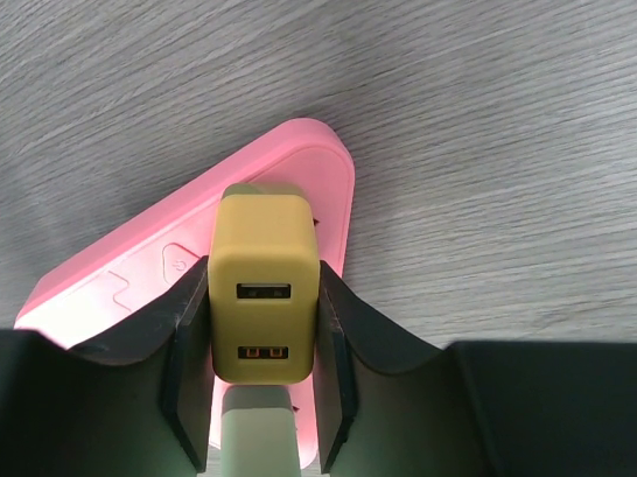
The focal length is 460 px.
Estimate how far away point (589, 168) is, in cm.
14.9
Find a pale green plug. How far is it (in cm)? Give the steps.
Position in the image: (259, 444)
Edge pixels: (221, 441), (296, 441)
Size in pixels = 296 - 221 = 75 px
Actual size ≈ 2.5 cm
Depth = focal length · actual size / size in pixels = 460 · 2.5 / 75 = 15.3 cm
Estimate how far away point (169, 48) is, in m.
0.19
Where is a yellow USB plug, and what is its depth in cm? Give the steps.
Position in the image: (264, 292)
Edge pixels: (209, 284), (317, 284)
Size in pixels = 317 - 209 = 108 px
Actual size ≈ 2.7 cm
Depth = focal length · actual size / size in pixels = 460 · 2.7 / 108 = 11.5 cm
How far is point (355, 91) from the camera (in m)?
0.17
